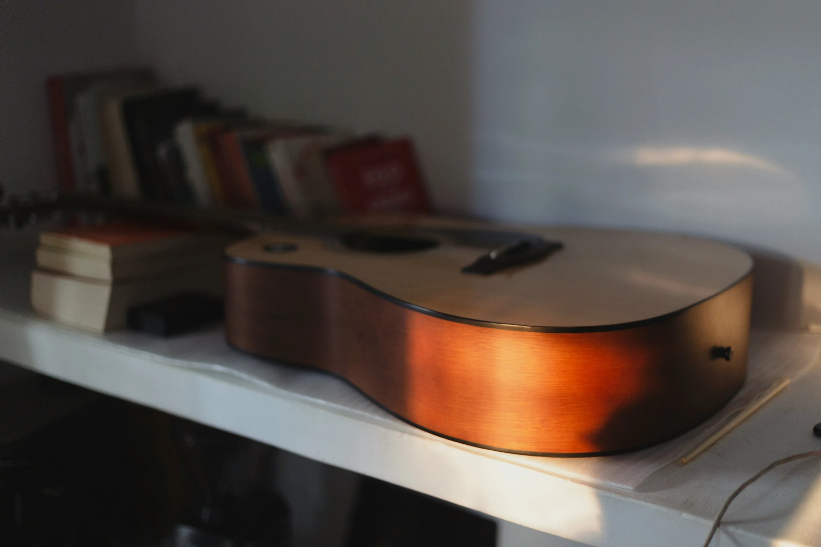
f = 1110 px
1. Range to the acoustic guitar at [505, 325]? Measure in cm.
~88.9 centimeters
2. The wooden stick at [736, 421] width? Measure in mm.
~7 millimeters
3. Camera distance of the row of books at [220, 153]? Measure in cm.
~137.3 centimeters
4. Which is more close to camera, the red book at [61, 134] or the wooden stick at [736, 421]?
the wooden stick
